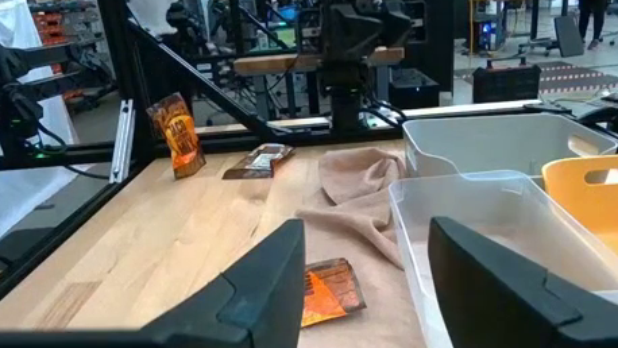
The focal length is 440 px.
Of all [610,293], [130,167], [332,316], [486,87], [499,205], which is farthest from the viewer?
[486,87]

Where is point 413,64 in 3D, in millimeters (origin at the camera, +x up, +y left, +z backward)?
(676, -643, -2634)

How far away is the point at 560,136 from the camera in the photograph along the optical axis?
0.516m

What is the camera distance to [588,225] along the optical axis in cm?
40.4

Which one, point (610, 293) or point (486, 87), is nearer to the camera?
point (610, 293)

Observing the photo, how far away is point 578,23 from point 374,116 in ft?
14.565

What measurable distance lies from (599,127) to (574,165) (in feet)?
1.081

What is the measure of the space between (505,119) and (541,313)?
1.677 ft

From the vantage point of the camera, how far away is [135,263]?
45.7 centimetres

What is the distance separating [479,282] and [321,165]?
0.509 meters

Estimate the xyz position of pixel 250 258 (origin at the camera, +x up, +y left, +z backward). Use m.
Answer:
(-0.016, 0.011, -0.082)

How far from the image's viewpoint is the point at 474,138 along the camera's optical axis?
52.9cm

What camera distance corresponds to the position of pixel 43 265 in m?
0.477

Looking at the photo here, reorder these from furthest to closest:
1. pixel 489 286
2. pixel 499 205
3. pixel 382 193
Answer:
pixel 382 193 → pixel 499 205 → pixel 489 286

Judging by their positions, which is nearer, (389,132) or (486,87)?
(389,132)

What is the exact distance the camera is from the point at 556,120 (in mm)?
517

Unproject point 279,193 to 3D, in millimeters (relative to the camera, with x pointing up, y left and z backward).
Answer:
(-26, 38, -585)

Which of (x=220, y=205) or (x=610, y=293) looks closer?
(x=610, y=293)

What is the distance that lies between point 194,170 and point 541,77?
154.81 inches

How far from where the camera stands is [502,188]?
39.4cm

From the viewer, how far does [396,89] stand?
231.8 cm

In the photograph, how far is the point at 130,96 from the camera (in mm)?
751

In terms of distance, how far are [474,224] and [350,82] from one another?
1.187 ft
